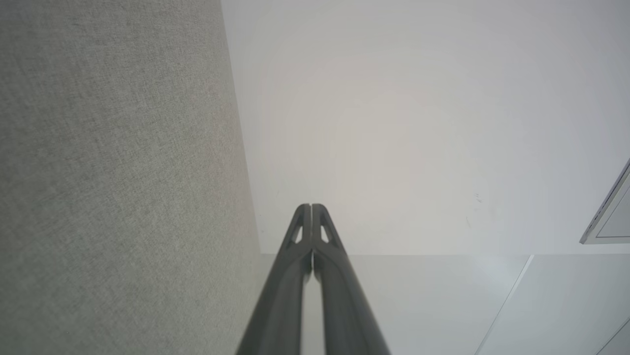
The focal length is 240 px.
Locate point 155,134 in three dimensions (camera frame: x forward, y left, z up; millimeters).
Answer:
(192, 128, 27)

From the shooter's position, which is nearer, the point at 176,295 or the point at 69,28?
the point at 69,28

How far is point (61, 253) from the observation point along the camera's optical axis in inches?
4.92

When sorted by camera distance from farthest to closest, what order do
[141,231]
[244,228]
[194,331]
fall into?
[244,228] → [194,331] → [141,231]

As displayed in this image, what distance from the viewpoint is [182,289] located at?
227 millimetres

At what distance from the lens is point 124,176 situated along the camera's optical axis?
16.4 cm

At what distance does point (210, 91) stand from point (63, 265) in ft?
0.73

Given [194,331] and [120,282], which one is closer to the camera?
[120,282]

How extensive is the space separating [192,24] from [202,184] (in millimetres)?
170

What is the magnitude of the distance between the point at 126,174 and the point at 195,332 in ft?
0.62

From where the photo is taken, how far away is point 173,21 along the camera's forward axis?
216mm

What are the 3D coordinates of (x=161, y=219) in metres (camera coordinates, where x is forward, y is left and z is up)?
(0.200, 0.129, -0.044)

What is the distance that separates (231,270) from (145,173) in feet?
0.70

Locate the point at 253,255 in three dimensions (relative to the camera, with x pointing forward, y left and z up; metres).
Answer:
(0.461, 0.116, -0.168)

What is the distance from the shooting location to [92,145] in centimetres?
14.1

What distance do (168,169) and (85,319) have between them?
0.381ft

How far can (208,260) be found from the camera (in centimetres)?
27.7

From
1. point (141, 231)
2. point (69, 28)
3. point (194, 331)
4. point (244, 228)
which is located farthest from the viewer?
point (244, 228)

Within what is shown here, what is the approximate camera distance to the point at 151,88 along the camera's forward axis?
0.19 m

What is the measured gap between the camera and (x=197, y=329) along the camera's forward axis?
25.1 cm

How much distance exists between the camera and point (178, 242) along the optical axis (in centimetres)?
22.2

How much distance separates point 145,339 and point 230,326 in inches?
6.94

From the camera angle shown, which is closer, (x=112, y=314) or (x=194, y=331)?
(x=112, y=314)
